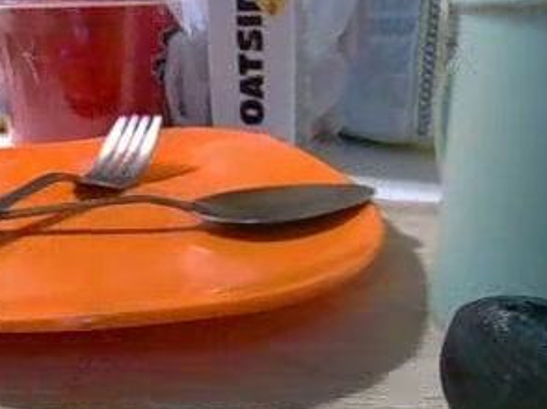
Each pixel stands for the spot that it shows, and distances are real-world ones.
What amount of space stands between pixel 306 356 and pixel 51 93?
280 millimetres

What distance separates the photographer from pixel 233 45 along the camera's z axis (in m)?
0.383

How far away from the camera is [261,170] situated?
31.5 centimetres

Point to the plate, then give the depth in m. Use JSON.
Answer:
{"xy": [38, 257], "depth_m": 0.227}

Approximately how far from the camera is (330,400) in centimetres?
16.0

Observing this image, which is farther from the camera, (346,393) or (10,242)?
(10,242)

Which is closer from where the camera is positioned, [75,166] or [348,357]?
[348,357]

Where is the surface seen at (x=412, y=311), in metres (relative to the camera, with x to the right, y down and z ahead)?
(0.037, 0.029, 0.209)

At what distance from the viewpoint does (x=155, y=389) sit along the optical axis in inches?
6.25

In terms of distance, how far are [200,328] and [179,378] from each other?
1.01 inches

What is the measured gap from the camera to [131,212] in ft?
0.905

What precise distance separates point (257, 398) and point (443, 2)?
29.2 cm

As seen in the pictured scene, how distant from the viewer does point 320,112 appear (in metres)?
0.422

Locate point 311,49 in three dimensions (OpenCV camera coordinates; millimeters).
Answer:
(17, -77, 395)

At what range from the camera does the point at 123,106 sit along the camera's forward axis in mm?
416

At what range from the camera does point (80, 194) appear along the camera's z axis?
29.9cm

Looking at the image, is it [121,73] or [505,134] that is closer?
[505,134]

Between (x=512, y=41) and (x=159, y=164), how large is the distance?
20.3cm
